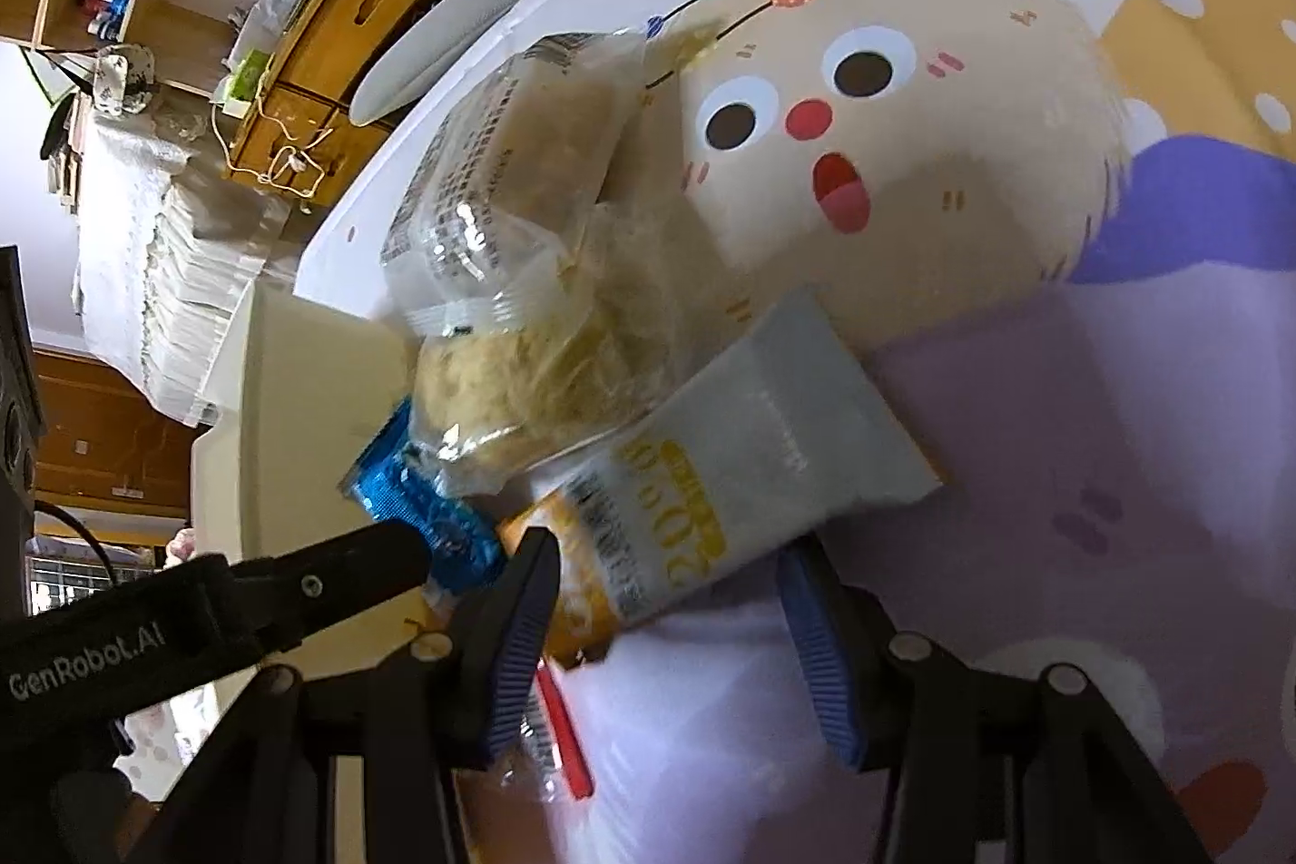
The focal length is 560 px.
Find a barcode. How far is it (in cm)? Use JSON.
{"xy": [593, 501], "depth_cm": 14.1}
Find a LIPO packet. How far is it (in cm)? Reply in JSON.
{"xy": [507, 181], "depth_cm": 14.4}
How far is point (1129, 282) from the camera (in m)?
0.089
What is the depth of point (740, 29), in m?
0.161
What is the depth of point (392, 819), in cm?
4.3
